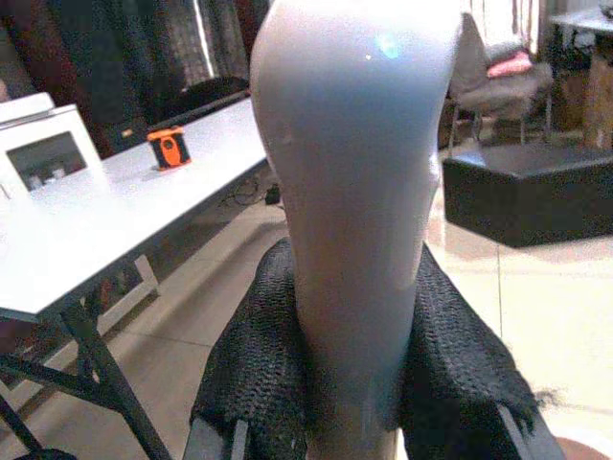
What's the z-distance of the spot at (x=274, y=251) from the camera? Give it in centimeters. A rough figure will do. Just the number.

8

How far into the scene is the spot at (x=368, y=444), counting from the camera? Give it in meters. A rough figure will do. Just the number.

0.07

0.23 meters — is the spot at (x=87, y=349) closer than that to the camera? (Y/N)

N

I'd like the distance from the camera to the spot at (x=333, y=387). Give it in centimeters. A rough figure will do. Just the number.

6

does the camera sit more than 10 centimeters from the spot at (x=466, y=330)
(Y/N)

N

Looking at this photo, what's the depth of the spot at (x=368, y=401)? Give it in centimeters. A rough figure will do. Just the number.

6

